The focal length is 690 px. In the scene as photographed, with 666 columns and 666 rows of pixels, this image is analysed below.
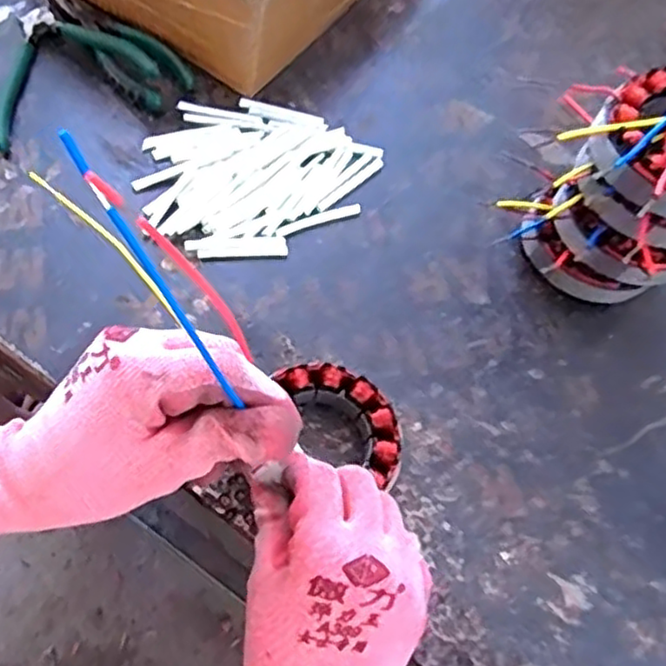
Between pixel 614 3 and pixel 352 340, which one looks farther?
pixel 614 3

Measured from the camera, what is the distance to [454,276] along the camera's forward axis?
47.6cm

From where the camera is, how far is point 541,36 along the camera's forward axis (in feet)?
1.961

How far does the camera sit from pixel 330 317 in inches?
17.64

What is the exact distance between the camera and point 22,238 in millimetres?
431

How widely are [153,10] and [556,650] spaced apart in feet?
1.568

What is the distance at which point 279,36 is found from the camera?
1.632ft

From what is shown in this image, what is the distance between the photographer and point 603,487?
426 millimetres

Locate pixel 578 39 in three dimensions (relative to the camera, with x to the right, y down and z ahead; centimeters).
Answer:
(19.4, -24.0, 60.3)

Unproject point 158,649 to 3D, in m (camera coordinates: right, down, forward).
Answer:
(-0.218, 0.390, 0.829)

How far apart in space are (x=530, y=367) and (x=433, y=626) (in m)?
0.170

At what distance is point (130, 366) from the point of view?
253 mm

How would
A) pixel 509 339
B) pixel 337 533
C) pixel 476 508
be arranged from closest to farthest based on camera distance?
pixel 337 533 < pixel 476 508 < pixel 509 339

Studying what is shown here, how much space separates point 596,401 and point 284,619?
25.8 centimetres

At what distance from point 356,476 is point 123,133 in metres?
0.311

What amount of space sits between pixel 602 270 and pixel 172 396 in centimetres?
29.5

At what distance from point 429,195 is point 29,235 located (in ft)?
0.913

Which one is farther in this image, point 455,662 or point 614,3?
point 614,3

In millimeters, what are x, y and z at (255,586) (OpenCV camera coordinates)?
(-36, 112, 305)

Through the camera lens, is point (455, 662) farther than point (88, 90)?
No

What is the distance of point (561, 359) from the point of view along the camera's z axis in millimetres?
462

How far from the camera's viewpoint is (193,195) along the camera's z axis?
0.461 m

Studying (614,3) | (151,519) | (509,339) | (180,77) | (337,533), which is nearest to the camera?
(337,533)
